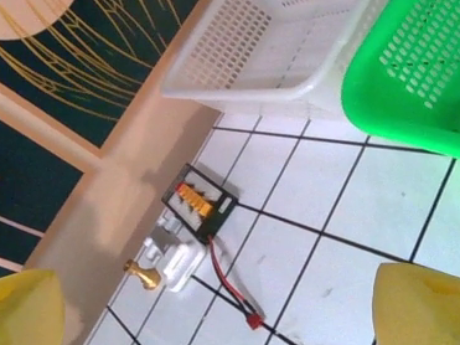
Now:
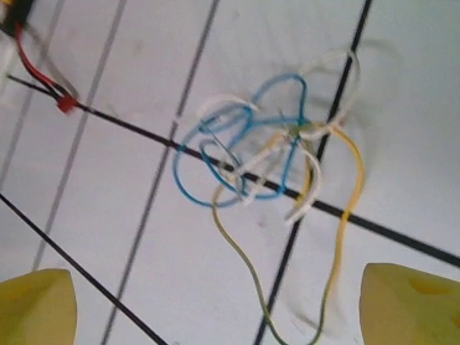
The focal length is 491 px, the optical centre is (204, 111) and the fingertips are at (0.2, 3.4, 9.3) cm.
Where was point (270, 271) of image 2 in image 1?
out of view
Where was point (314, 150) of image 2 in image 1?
out of view
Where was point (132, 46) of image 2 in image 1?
[321, 288]
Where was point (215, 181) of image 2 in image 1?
out of view
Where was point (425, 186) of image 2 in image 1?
out of view
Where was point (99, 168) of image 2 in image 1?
out of view
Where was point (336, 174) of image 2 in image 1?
out of view
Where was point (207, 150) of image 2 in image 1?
out of view
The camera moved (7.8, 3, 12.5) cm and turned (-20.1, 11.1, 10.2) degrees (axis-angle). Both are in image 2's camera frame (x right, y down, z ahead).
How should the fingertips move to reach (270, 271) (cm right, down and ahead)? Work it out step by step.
In image 1: out of view, so can't triangulate
Estimated depth: about 22.4 cm
Right of the camera = (x - centre x) * depth / focal length = (270 - 204) * 22.4 / 491 = 3.0 cm
Down from the camera = (y - centre y) * depth / focal length = (271 - 111) * 22.4 / 491 = 7.3 cm
From the fingertips = (right, down, depth) - fingertips = (3.0, 7.3, 22.4) - (0.2, 3.4, 9.3) = (2.8, 3.9, 13.1) cm
Between the fingers? no
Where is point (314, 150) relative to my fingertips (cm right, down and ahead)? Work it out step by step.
In image 1: out of view, so can't triangulate
Estimated depth: about 22.4 cm
Right of the camera = (x - centre x) * depth / focal length = (314 - 204) * 22.4 / 491 = 5.0 cm
Down from the camera = (y - centre y) * depth / focal length = (150 - 111) * 22.4 / 491 = 1.8 cm
From the fingertips = (right, down, depth) - fingertips = (5.0, 1.8, 22.4) - (0.2, 3.4, 9.3) = (4.8, -1.6, 13.1) cm
Between the fingers? no
